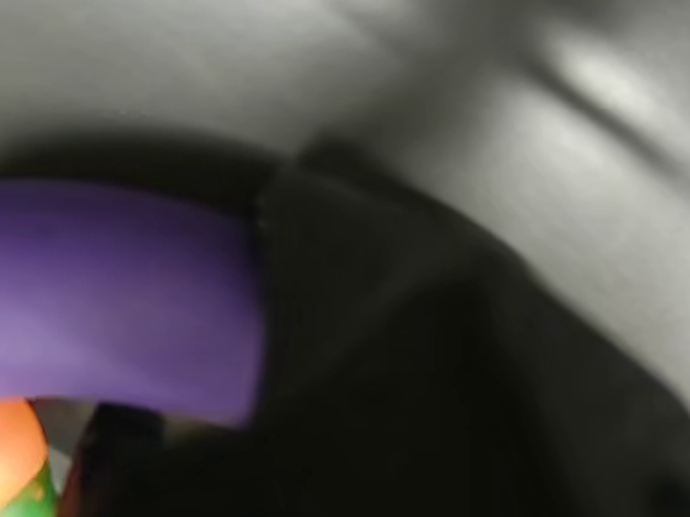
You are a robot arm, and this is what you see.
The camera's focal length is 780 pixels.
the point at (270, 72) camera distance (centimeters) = 12.0
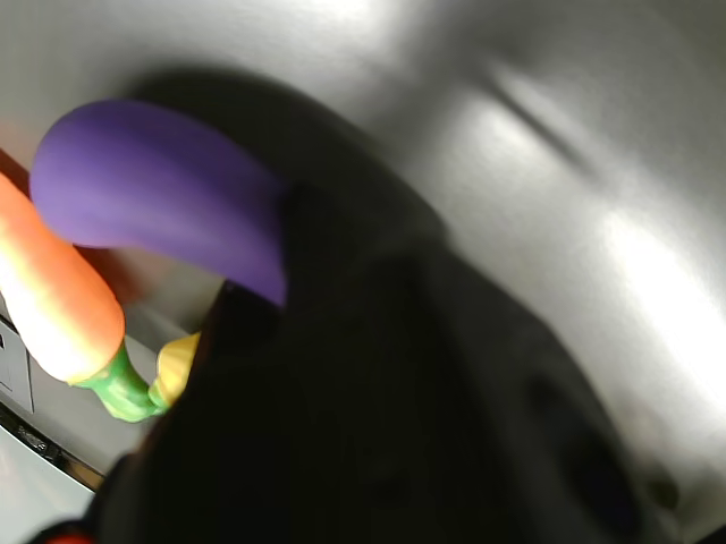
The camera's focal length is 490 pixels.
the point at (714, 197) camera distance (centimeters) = 10.2
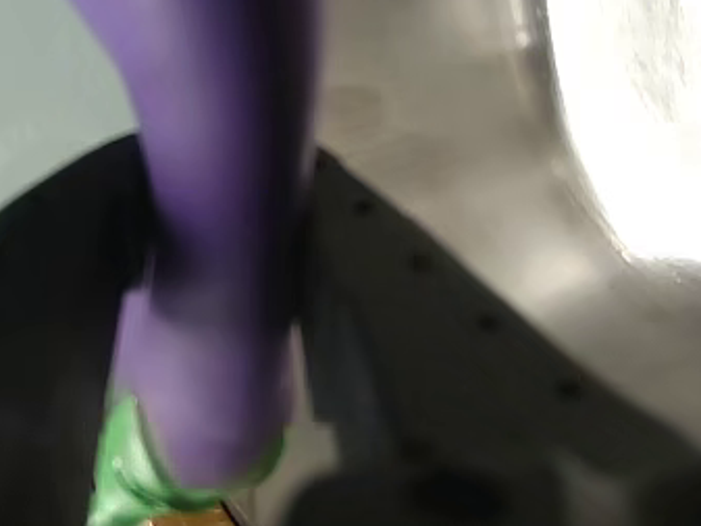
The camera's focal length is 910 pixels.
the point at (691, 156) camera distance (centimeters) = 24.1
